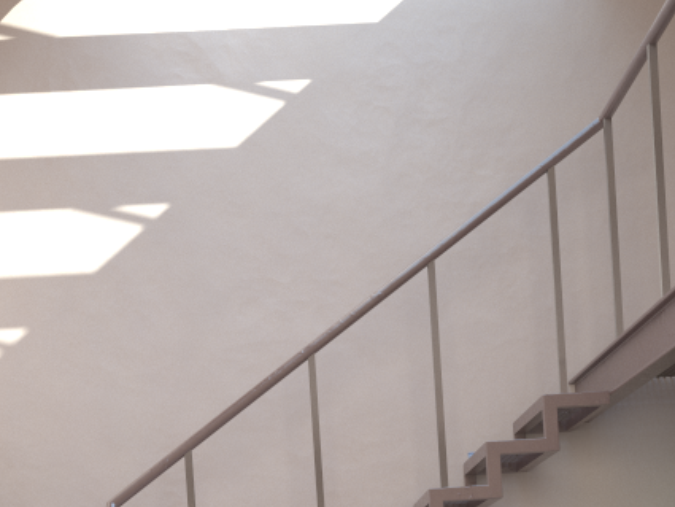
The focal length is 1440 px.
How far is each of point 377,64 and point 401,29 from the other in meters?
0.20

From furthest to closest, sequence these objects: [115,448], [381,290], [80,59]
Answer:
[80,59] → [115,448] → [381,290]

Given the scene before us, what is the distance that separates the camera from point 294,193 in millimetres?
7289

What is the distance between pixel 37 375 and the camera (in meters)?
7.05

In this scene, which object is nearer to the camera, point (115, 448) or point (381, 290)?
point (381, 290)

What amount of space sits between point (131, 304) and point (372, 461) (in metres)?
1.38

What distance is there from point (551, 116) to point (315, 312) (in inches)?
58.6

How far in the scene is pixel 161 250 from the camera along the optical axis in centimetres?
721

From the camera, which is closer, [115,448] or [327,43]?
[115,448]

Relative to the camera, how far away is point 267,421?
23.0 feet

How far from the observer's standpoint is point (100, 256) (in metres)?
7.20

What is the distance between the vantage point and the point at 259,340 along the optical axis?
711 cm

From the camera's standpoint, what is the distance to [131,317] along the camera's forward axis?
7.13 meters

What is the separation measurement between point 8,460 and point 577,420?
271cm

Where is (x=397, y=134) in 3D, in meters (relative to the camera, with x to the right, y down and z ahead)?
(0.29, -0.54, 7.37)

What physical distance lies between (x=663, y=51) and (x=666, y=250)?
230cm

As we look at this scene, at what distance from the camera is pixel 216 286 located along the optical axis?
717 centimetres

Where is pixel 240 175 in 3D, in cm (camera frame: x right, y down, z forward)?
(-46, -35, 731)

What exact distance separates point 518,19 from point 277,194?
4.73 ft

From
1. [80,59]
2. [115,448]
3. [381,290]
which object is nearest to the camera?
[381,290]

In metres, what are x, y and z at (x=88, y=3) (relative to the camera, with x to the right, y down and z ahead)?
(-1.18, -1.13, 7.49)

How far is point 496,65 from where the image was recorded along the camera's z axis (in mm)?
7458

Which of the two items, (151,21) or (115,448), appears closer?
(115,448)
